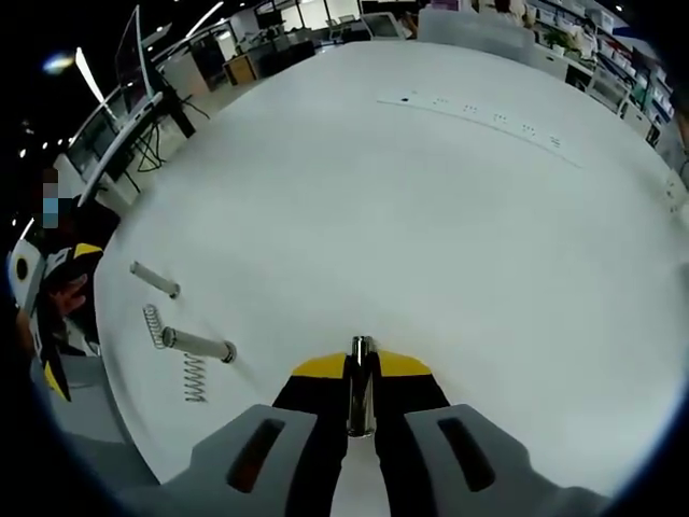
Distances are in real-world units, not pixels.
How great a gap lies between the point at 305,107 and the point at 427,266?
32.0 centimetres

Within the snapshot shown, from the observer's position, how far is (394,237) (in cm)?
15.9

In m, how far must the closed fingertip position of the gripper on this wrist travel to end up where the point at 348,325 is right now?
0.021

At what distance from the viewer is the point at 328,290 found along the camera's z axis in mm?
148

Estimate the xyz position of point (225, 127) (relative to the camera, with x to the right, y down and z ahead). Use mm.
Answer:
(-260, -253, 356)

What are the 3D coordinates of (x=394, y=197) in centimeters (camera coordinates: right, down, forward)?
(3.2, -4.4, 17.6)

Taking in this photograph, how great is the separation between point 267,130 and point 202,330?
0.282 m

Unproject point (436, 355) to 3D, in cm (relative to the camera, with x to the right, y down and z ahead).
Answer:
(4.7, 5.9, 11.5)

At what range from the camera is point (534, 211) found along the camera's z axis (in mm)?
146

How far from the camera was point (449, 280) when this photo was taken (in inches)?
5.34

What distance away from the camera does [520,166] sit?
17.2cm

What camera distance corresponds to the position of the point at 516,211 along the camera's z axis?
0.150m

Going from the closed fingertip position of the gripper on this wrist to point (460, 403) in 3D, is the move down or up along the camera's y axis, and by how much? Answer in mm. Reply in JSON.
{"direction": "down", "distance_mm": 23}

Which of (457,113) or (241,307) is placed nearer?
(241,307)

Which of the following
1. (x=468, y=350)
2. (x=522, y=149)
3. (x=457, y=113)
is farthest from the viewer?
(x=457, y=113)

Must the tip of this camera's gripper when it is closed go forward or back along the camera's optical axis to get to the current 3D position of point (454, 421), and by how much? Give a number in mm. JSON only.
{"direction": "back", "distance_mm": 72}

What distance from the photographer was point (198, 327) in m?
0.150

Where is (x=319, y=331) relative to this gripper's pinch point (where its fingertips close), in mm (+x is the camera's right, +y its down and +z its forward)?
(-26, -13, 10)

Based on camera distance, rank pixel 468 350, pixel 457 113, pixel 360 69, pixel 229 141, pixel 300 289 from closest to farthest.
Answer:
pixel 468 350
pixel 300 289
pixel 457 113
pixel 229 141
pixel 360 69

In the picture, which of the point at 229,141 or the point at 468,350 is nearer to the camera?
the point at 468,350

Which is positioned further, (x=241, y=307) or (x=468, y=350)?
(x=241, y=307)

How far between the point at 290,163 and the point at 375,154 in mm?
92

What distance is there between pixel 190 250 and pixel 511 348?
291 mm

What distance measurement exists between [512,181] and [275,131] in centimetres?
30.3

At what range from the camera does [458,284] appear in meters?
0.133

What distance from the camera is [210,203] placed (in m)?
0.227
